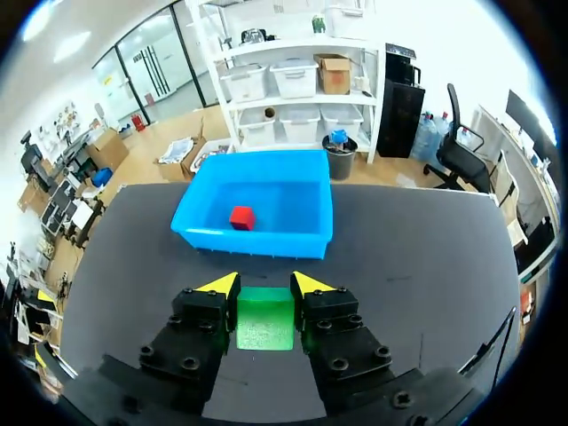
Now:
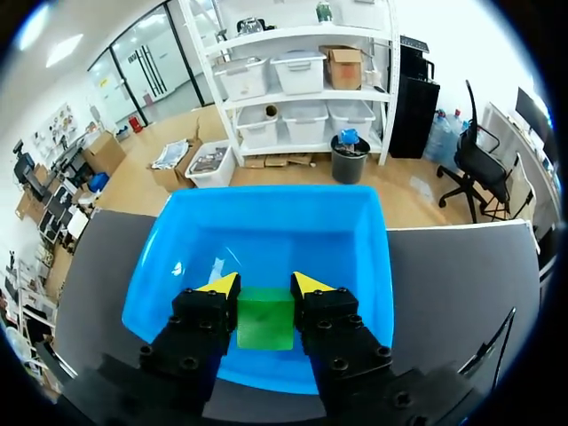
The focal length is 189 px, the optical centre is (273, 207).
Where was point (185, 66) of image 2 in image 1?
[188, 67]
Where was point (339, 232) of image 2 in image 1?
[310, 183]
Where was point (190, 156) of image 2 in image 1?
[195, 152]
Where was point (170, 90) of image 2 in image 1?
[172, 91]
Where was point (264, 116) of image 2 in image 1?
[263, 117]
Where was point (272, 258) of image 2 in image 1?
[269, 197]
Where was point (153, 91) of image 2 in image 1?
[157, 91]
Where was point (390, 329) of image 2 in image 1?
[330, 208]
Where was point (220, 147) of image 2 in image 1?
[223, 145]
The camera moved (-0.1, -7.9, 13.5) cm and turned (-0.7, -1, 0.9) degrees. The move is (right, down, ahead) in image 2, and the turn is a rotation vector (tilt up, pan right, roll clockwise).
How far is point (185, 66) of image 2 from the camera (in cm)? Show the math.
Match in image 1: (188, 67)
Lens distortion: too large to triangulate
Depth ~ 221.8 cm
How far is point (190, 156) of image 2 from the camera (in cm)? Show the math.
Match in image 1: (195, 152)
Lens distortion: too large to triangulate
Depth ~ 138.6 cm
